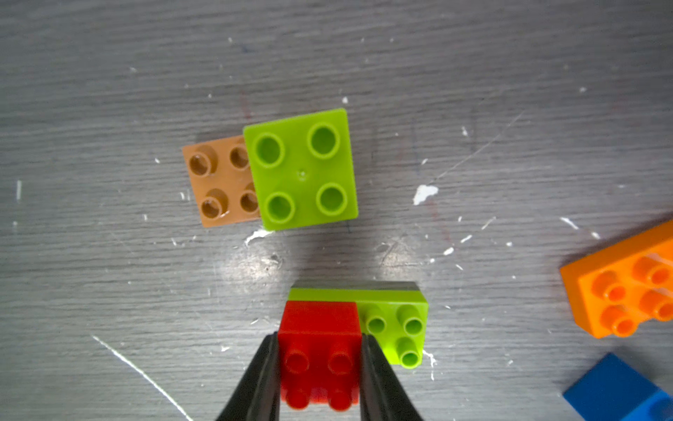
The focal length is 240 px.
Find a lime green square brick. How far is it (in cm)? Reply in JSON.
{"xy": [300, 169], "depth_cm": 6.9}
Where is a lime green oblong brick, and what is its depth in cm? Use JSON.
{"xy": [395, 320], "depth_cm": 10.2}
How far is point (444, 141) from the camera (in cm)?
9.4
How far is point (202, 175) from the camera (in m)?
0.087
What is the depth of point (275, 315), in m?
0.116
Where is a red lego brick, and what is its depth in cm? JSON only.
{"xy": [320, 328], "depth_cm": 8.7}
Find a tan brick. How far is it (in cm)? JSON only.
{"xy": [218, 182], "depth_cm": 9.1}
